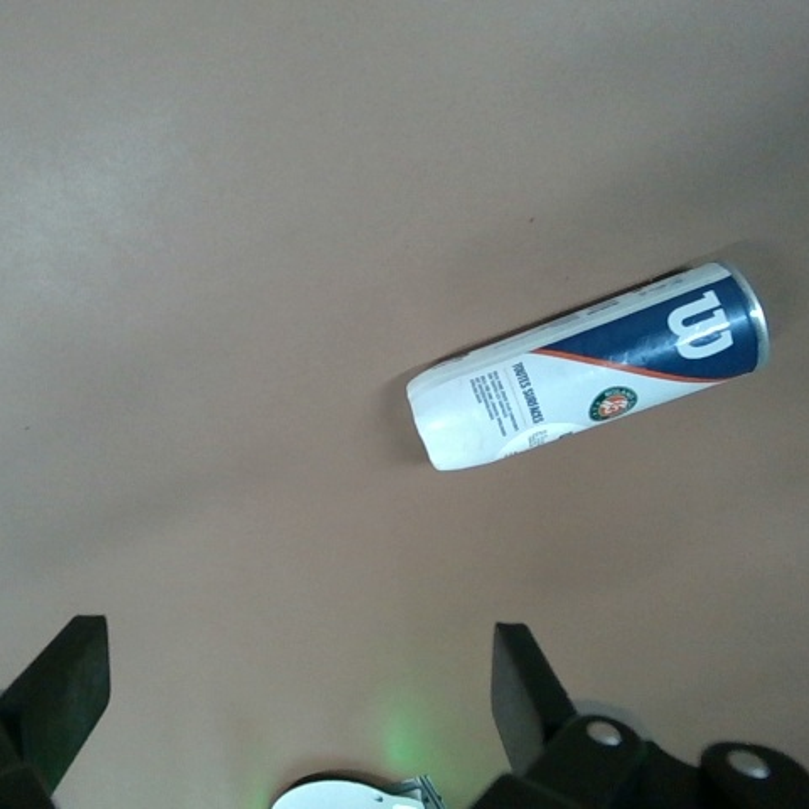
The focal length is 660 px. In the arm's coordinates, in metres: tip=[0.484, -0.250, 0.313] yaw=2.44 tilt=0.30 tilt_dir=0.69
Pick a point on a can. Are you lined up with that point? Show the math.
Can: pixel (683, 332)
Spot straight below the gripper: (350, 331)
Error right in the image ≈ 0.198 m
Error up in the image ≈ 0.015 m
Image right, in the arm's axes = (cos(yaw), sin(yaw)) = (cos(2.44), sin(2.44)) = (-0.764, 0.645)
Image up, in the arm's axes = (-sin(yaw), cos(yaw)) = (-0.645, -0.764)
Move = error right · image right + error up · image up = 0.198 · (-0.764, 0.645) + 0.015 · (-0.645, -0.764) = (-0.161, 0.116) m
Goal = tip + move = (0.484, -0.250) + (-0.161, 0.116) = (0.323, -0.134) m
Distance to move = √((-0.161)² + 0.116²) = 0.198 m
Lined up (within 0.02 m)? 0.198 ≥ 0.02, so no
